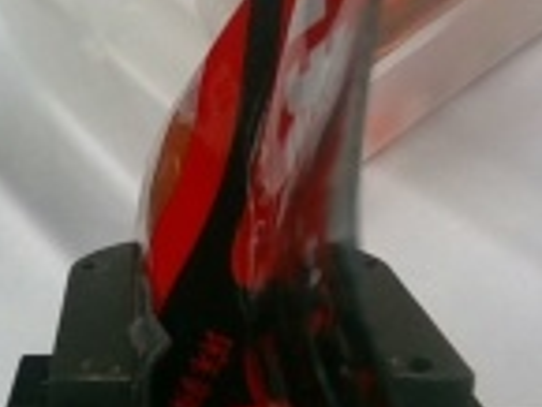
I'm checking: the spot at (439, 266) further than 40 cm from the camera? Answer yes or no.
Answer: No
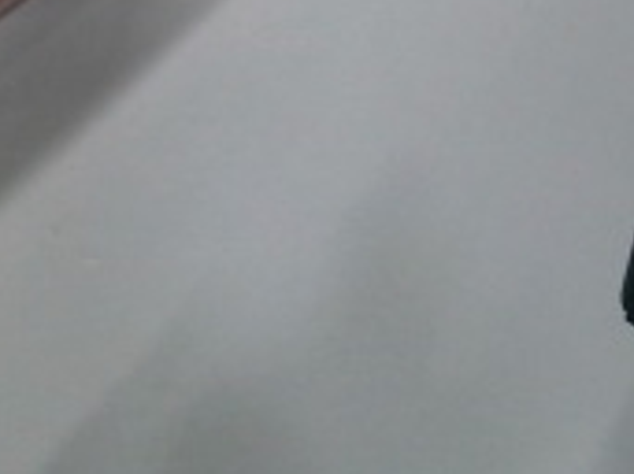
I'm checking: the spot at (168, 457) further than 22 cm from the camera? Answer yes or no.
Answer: No
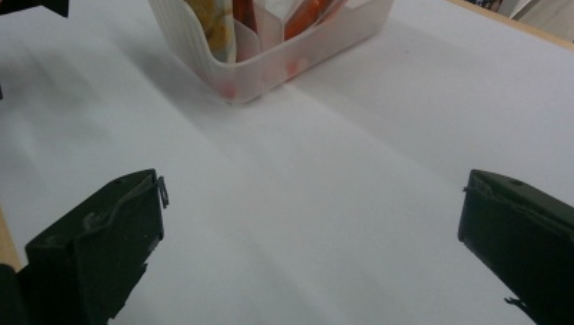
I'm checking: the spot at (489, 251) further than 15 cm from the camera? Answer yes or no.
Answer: No
